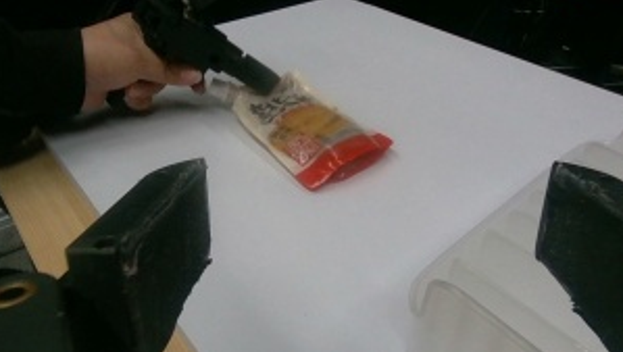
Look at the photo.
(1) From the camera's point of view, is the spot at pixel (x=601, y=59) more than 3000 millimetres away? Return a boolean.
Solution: False
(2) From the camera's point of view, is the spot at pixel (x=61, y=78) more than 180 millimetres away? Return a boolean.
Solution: True
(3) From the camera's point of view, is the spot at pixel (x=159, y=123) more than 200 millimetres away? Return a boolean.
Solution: True
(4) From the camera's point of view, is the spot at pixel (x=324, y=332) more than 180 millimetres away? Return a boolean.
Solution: True
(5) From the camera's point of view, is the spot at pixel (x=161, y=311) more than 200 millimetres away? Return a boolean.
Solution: False
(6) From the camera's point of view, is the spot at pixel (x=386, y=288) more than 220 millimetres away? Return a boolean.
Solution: True
